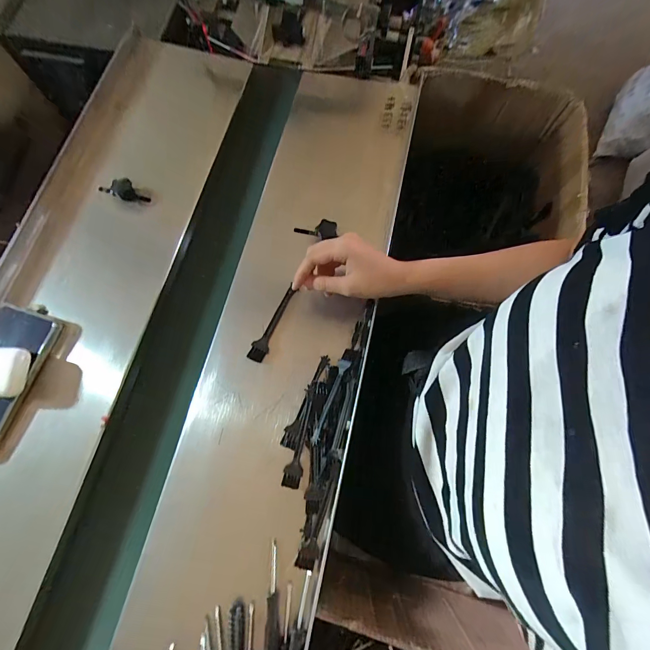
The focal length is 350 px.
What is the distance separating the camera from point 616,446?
185mm

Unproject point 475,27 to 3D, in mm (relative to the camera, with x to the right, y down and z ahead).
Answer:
(726, -1439, 1697)

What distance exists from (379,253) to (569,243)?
0.720 feet

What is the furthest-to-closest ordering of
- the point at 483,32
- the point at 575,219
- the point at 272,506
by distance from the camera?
the point at 483,32 > the point at 575,219 > the point at 272,506

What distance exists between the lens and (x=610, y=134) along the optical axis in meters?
1.414

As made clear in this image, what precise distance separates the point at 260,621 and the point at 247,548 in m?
0.064

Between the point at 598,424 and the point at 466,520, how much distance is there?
0.428 feet

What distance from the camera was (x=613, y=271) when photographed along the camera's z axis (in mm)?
215

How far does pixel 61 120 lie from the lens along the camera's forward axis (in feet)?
2.447

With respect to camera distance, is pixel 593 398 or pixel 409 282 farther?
pixel 409 282

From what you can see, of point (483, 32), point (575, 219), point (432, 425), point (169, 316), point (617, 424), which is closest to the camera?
point (617, 424)

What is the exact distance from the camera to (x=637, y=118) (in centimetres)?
137.9

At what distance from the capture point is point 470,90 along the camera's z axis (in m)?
0.586

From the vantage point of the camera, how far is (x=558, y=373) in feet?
0.724

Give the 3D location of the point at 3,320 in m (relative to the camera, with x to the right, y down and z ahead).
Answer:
(-0.375, -0.005, 0.409)

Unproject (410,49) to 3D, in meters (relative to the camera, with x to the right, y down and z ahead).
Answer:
(0.211, -0.683, 0.872)

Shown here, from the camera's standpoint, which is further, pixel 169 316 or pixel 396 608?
pixel 169 316

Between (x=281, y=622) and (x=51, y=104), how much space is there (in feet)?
3.226

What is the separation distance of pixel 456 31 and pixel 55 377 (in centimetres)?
218.0

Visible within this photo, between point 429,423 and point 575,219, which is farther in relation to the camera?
point 575,219

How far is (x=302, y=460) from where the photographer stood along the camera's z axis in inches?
15.18

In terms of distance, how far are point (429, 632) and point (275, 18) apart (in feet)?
2.730

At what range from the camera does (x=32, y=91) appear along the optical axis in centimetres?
69.6
